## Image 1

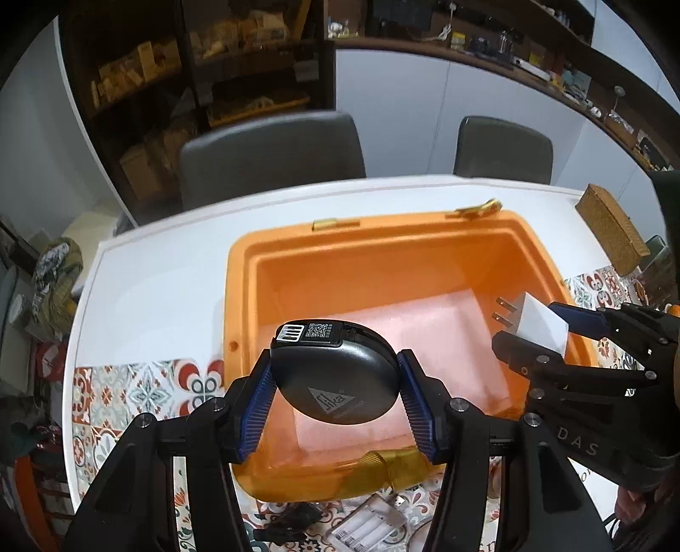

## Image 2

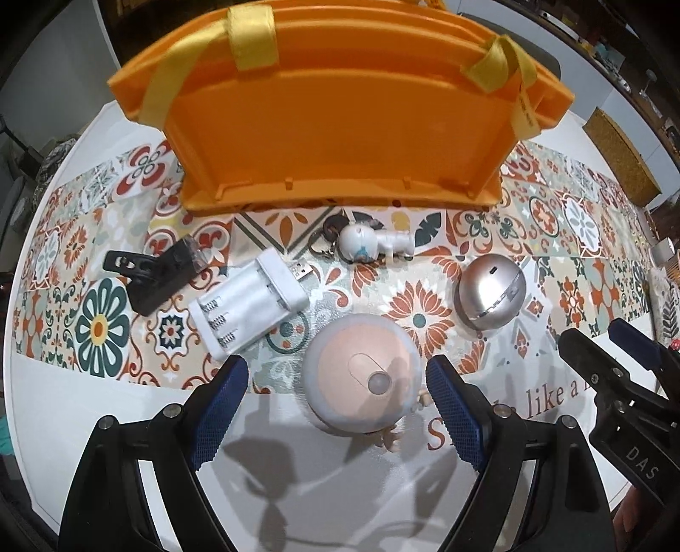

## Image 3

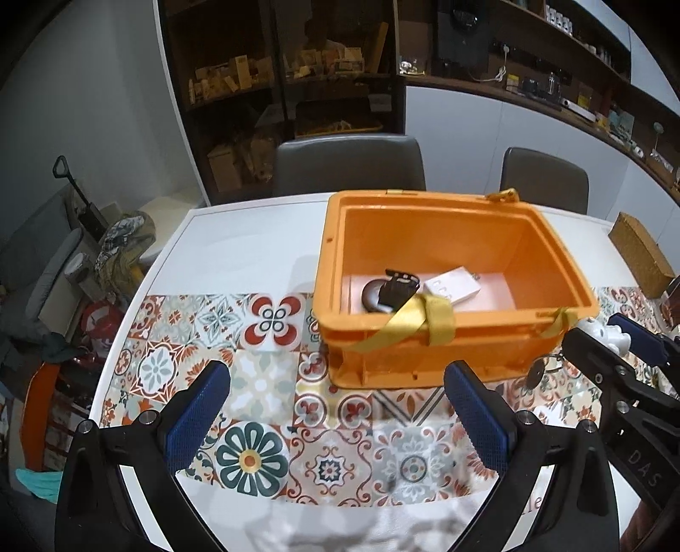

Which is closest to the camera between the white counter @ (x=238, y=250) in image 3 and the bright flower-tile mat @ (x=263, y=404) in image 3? The bright flower-tile mat.
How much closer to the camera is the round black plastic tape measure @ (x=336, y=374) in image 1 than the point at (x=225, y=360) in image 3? 23.2 centimetres.
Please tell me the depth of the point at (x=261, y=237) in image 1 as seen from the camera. Around 20.2 centimetres.
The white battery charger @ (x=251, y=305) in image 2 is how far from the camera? Around 16.9 centimetres.
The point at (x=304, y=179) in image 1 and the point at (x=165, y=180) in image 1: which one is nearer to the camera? The point at (x=304, y=179) in image 1.
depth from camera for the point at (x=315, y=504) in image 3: Around 20.7 centimetres.
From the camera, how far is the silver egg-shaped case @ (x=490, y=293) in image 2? Around 15.6 centimetres.
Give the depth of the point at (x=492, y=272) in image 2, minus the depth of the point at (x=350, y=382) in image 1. 6.4 centimetres.
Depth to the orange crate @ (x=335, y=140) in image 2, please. Around 15.3 centimetres.
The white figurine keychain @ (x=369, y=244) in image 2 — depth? Around 16.8 centimetres.
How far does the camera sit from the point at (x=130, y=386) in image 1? Around 26.2 centimetres.
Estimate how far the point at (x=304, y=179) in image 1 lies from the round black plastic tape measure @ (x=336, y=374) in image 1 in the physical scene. Around 47.7 centimetres.
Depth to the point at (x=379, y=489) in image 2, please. Around 13.7 centimetres.
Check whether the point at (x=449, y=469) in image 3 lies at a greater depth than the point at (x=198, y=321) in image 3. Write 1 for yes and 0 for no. 0
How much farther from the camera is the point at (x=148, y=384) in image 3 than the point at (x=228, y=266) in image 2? 11.7 centimetres.
